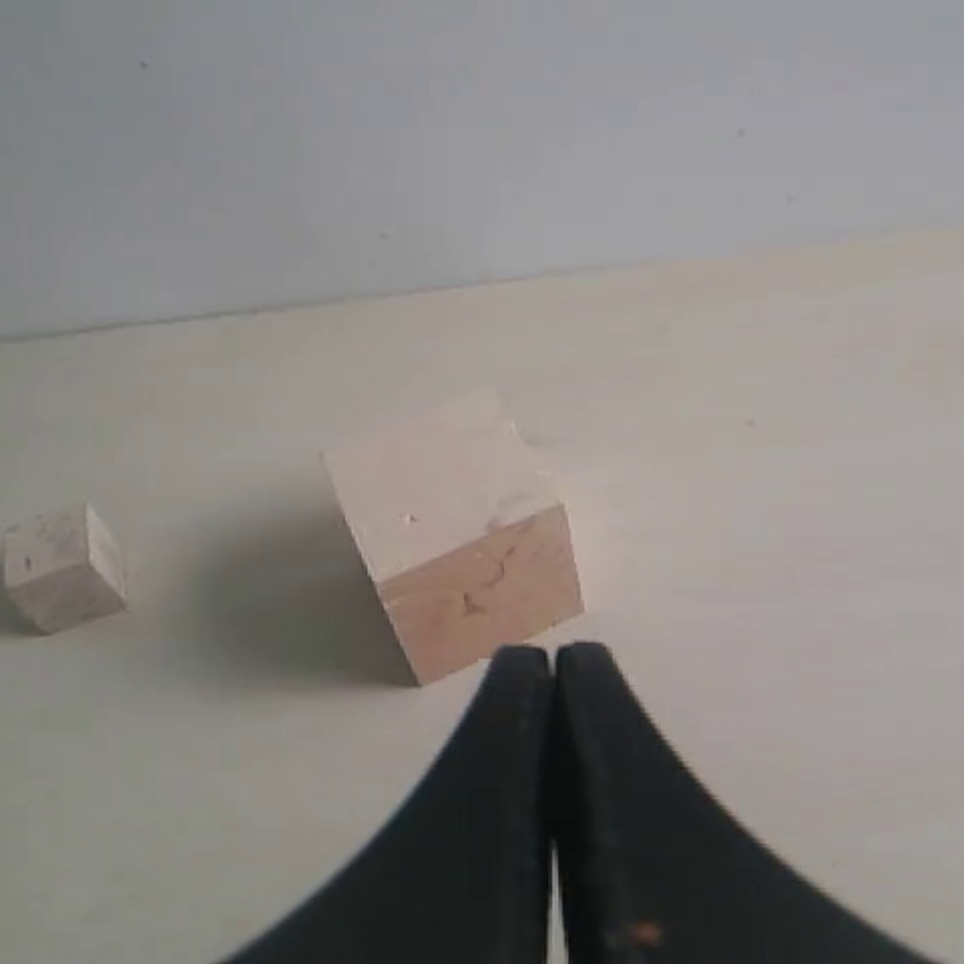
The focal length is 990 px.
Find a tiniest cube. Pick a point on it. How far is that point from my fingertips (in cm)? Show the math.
Where the fingertips would meet: at (551, 721), depth ≈ 12.0 cm
Tiniest cube: at (67, 569), depth ≈ 45.8 cm
Forward = object depth − fingertip depth = 45.8 − 12.0 = 33.8 cm
Right of the fingertips ≈ -21.8 cm
Down from the fingertips ≈ 2.4 cm
Total distance = √(forward² + right² + down²) = √(33.8² + (-21.8)² + 2.4²) = 40.3 cm
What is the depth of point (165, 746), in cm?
43.0
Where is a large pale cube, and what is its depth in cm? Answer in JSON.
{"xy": [452, 531], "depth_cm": 38.5}
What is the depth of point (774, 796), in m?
0.378
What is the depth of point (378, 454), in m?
0.421
